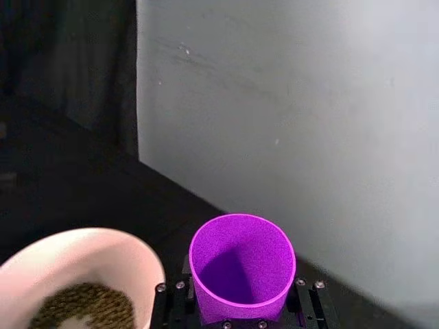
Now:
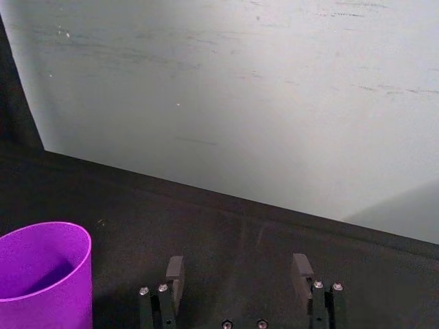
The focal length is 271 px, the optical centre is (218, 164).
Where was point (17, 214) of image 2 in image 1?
hidden
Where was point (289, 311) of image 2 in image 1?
out of view
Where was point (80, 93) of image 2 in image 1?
[183, 105]
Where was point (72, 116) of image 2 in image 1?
[169, 123]
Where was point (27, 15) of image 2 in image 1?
[155, 27]
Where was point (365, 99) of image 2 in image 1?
out of view
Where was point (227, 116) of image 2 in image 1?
[325, 165]
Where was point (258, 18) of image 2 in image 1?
[392, 80]
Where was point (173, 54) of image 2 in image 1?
[286, 93]
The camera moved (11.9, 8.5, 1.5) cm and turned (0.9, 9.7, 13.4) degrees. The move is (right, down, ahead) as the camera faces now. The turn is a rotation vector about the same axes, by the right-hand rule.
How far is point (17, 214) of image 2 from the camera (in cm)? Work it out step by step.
Match in image 1: hidden, so can't triangulate
Depth by eye ~ 32.8 cm
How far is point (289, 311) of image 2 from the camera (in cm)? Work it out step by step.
Match in image 1: out of view, so can't triangulate
Depth by eye ~ 24.8 cm
